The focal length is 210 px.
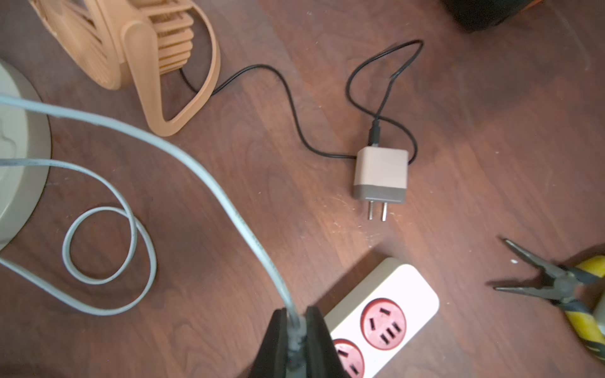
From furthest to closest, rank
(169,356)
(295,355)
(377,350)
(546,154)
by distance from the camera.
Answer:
1. (546,154)
2. (169,356)
3. (377,350)
4. (295,355)

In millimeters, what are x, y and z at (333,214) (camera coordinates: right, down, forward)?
(34, 19, 207)

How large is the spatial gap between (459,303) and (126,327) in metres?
0.312

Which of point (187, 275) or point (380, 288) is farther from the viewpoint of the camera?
point (187, 275)

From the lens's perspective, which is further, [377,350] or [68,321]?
[68,321]

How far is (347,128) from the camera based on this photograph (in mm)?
216

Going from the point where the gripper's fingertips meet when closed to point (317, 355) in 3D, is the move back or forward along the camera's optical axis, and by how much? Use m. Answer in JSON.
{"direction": "back", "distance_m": 0.029}

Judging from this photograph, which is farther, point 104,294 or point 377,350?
point 104,294

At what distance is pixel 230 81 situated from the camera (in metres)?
0.220

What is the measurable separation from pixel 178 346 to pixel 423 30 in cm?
38.5

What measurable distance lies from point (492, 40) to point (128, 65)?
339mm

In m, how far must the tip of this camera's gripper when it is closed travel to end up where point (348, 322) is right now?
0.099

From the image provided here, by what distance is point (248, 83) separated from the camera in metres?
0.220

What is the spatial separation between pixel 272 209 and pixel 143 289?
0.138m

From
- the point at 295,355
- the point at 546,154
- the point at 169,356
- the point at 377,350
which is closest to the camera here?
the point at 295,355

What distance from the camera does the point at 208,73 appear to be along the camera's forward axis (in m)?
0.206

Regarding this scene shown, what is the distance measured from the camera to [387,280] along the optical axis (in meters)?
0.176

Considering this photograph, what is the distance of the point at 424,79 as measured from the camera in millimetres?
222

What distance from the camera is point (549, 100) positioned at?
22.2cm

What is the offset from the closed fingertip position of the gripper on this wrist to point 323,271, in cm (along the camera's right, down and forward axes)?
(2.4, 1.9, 10.6)

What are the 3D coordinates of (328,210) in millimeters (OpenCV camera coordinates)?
(30, 16, 207)

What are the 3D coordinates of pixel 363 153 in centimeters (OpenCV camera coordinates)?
(5.9, -3.4, 19.1)

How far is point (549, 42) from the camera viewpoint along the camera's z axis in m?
0.228

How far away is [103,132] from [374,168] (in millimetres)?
267

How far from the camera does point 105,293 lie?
0.197m

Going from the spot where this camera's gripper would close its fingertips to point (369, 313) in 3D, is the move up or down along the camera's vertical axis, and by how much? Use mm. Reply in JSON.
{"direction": "down", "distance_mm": 40}

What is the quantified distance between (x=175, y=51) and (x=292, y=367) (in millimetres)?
195
